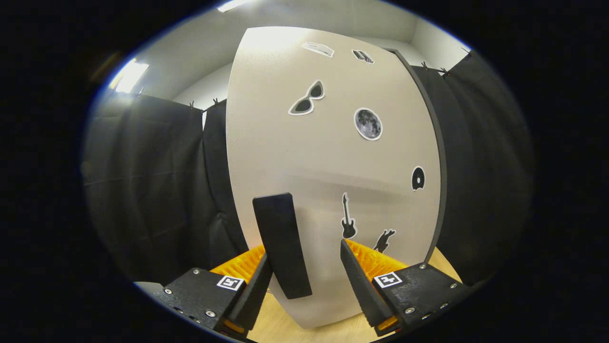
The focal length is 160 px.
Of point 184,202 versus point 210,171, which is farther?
point 210,171

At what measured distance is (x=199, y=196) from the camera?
32.63 inches

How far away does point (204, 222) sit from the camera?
0.80 meters

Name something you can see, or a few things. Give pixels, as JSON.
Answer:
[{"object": "small dark disc", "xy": [417, 178]}]

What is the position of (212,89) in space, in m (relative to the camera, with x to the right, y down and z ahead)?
(-0.947, -1.003, 1.092)

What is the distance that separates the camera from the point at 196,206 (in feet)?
2.60

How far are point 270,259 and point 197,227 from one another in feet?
3.15

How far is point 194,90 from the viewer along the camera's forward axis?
1153 millimetres

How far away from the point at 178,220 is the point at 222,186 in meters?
0.39

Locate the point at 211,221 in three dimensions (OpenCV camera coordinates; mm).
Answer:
(-628, 323, 840)

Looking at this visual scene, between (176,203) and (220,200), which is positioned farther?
(220,200)

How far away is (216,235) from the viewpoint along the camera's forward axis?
0.82 metres

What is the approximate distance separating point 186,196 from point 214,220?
0.26 metres

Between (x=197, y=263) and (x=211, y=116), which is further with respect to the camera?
(x=211, y=116)

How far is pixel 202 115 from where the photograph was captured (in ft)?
3.14

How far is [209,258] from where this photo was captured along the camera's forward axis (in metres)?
0.73

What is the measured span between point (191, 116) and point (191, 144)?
273mm

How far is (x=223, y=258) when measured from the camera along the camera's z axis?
0.80 metres
